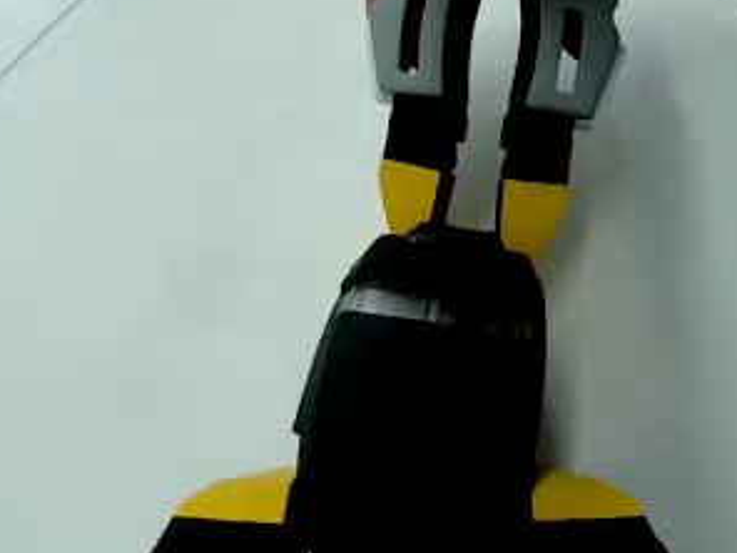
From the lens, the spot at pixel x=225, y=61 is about 303 mm away.
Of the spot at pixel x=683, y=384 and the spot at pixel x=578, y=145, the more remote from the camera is the spot at pixel x=578, y=145.
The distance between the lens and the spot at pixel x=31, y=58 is 349 mm.
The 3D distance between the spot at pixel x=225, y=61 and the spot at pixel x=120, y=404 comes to 217 mm.
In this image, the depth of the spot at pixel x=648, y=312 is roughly 190 mm.
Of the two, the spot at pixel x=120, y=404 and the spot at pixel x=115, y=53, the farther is the spot at pixel x=115, y=53.
